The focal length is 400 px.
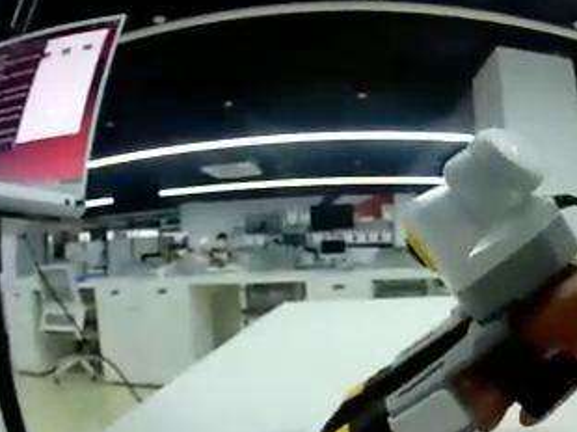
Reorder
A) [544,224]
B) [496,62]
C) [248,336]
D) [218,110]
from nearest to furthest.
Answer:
[544,224] → [248,336] → [496,62] → [218,110]

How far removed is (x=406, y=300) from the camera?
951 millimetres

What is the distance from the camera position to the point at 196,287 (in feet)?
8.70

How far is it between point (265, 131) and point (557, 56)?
11.401 feet

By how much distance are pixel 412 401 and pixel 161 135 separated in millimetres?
5317

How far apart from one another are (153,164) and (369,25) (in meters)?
3.89

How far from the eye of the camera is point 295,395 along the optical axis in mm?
326

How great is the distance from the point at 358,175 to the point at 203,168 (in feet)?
7.18

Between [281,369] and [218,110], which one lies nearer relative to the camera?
[281,369]

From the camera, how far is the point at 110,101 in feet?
13.36

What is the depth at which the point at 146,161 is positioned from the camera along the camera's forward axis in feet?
18.67

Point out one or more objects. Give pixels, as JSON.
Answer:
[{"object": "black stand", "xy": [0, 352]}]

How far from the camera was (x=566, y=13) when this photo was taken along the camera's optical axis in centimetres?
214.1

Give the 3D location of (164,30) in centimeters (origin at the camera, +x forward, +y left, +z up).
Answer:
(288.3, 107.9, 151.0)

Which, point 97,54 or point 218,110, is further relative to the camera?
point 218,110

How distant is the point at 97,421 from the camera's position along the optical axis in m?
1.95

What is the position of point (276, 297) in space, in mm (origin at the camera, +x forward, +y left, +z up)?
(3183, 106, -650)

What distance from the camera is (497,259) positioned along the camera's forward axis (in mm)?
151
